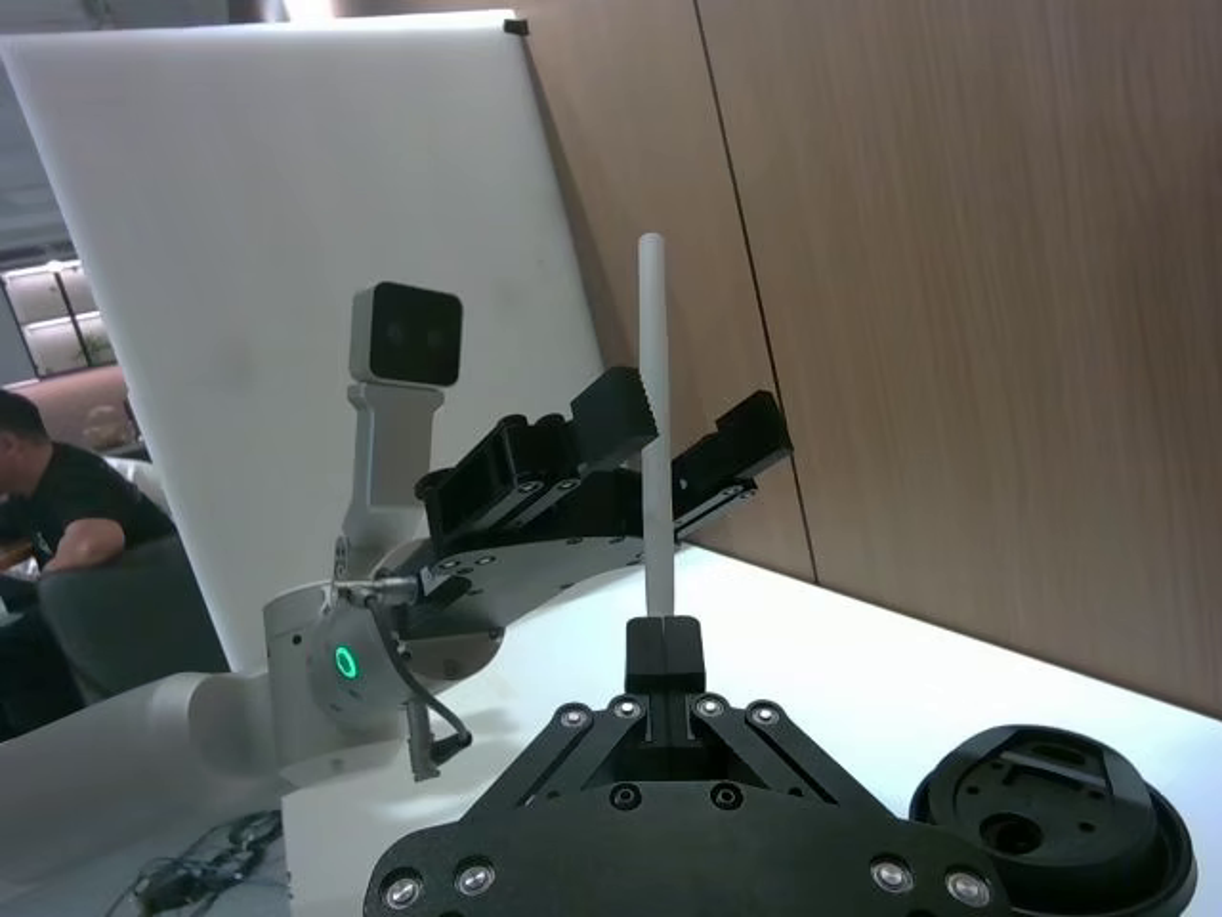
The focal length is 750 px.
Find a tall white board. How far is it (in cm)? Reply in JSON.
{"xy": [287, 230], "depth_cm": 79.9}
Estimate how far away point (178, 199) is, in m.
0.75
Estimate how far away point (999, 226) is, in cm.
45.2
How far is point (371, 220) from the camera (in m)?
0.84
